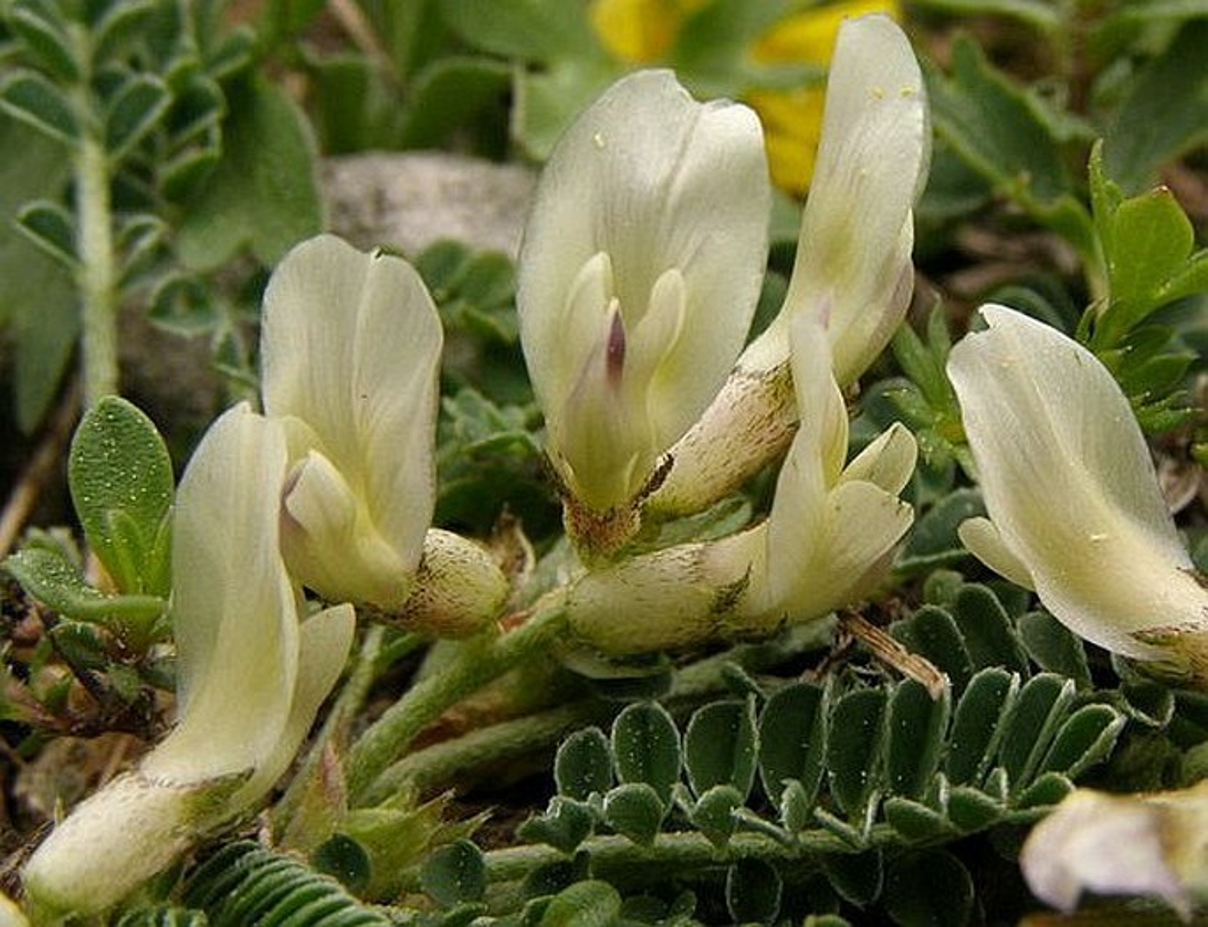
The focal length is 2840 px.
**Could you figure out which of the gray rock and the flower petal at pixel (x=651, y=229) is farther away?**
the gray rock

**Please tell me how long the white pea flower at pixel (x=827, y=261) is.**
2.3 cm

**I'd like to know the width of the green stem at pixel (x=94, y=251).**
0.2 cm

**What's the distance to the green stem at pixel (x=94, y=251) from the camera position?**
16.1 cm

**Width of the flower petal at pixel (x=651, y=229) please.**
1.0 cm

